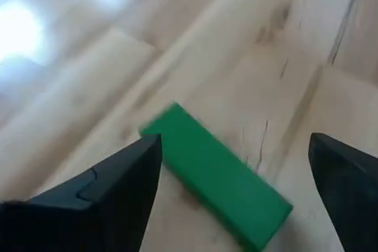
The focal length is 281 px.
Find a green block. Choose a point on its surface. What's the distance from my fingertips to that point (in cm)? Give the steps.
Where the fingertips would meet: pixel (239, 147), depth ~ 11.0 cm
Green block: pixel (215, 176), depth ~ 12.3 cm
Ahead = object depth - fingertip depth = 12.3 - 11.0 = 1.3 cm
Right of the fingertips ~ -0.9 cm
Down from the fingertips ~ 1.5 cm
Total distance = sqrt(ahead**2 + right**2 + down**2) = sqrt(1.3**2 + (-0.9)**2 + 1.5**2) = 2.2 cm
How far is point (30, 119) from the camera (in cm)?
15.2
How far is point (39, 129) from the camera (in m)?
0.149
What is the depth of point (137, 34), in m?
0.190
